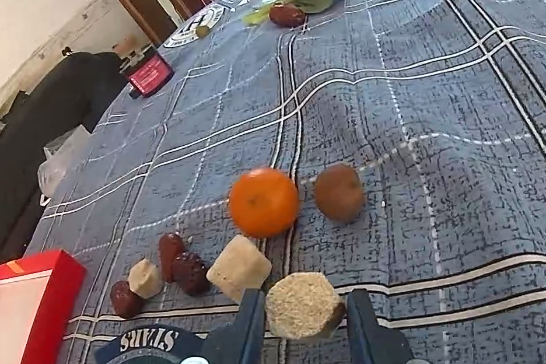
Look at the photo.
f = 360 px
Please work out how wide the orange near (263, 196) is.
about 3.4 cm
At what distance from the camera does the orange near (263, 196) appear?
about 16.8 cm
